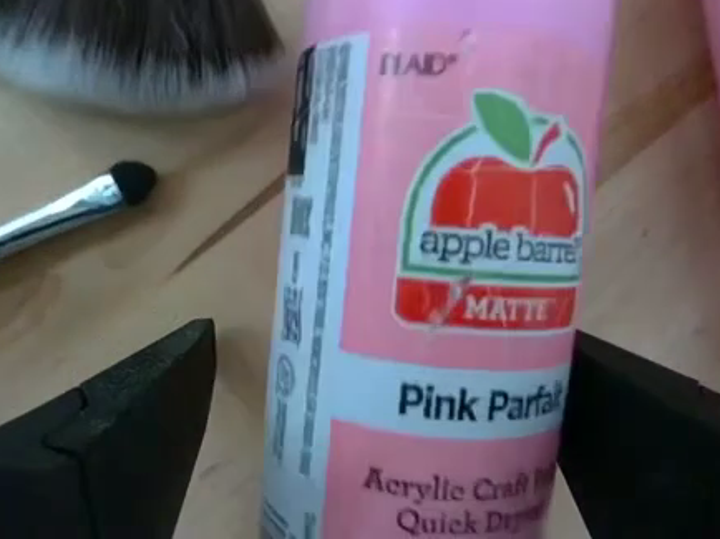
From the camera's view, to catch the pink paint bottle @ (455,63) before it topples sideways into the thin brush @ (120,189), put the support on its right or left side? Left.
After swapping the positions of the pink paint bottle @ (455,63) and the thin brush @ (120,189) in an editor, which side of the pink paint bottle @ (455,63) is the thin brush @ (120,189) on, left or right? Right.
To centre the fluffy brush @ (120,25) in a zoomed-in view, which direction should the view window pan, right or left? Left.
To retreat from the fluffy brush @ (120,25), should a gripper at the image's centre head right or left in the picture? Right.
